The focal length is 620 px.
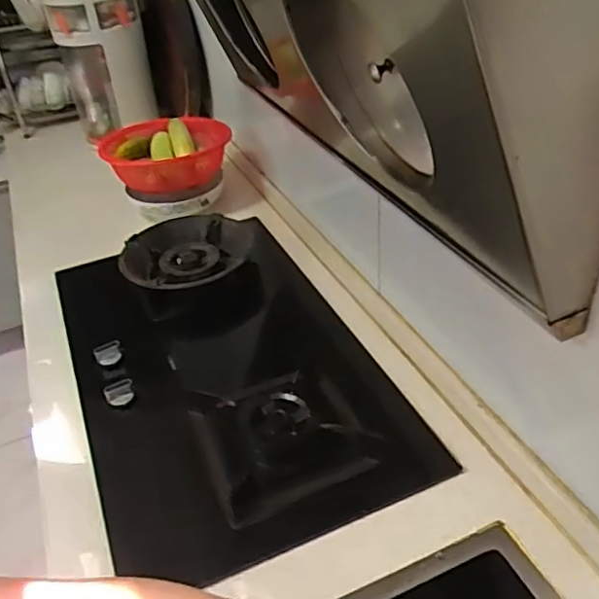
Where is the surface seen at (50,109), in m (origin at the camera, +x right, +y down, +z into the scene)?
(-0.705, -0.537, 1.726)

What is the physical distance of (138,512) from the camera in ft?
2.607

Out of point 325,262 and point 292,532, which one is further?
point 325,262

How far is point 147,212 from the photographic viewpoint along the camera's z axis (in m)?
1.300

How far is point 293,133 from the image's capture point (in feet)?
4.280

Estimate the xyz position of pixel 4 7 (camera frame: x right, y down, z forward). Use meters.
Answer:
(-0.783, -0.775, 1.615)

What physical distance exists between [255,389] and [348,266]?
1.023 ft

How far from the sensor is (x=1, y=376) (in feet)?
6.367

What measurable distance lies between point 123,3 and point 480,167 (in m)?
1.048

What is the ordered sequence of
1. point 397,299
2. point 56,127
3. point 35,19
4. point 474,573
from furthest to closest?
point 56,127, point 35,19, point 397,299, point 474,573

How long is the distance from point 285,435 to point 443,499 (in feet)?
0.703

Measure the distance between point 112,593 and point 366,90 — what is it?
0.530 meters

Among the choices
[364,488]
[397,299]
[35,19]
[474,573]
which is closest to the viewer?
[474,573]

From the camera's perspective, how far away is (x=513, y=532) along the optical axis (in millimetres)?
733

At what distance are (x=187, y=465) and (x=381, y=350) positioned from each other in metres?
0.348

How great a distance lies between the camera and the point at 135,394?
2.989ft

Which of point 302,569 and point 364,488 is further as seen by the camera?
point 364,488

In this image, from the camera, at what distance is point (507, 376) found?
3.169 feet

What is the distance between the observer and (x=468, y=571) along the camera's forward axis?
2.299ft

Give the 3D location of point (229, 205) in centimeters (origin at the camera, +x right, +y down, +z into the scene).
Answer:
(-16.9, -22.5, 147.1)

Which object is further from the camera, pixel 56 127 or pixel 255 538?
pixel 56 127

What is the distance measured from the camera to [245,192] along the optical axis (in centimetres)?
145.5

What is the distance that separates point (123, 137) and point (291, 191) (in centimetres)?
38.6
